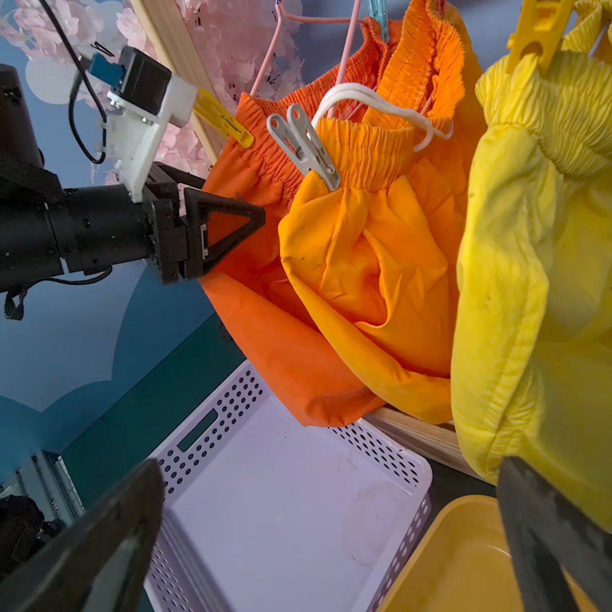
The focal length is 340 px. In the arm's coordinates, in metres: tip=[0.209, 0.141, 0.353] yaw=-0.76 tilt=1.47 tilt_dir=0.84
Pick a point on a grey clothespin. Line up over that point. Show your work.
Grey clothespin: at (302, 145)
Spot straight below the gripper: below the picture
Gap right in the picture ≈ 0.001 m
Gap up in the picture ≈ 0.173 m
Picture right, in the arm's axes = (cos(yaw), sin(yaw)) = (cos(-0.76), sin(-0.76)) = (0.725, -0.689)
Picture up, in the arm's axes = (-sin(yaw), cos(yaw)) = (0.689, 0.725)
Move = gap right * picture right + gap up * picture up = 0.001 * (0.725, -0.689) + 0.173 * (0.689, 0.725) = (0.120, 0.125) m
Target = tip + move = (0.209, 0.141) + (0.120, 0.125) = (0.329, 0.266) m
Distance to move = sqrt(0.120^2 + 0.125^2) = 0.173 m
Lined up to begin with (within 0.02 m)? 0.173 >= 0.02, so no
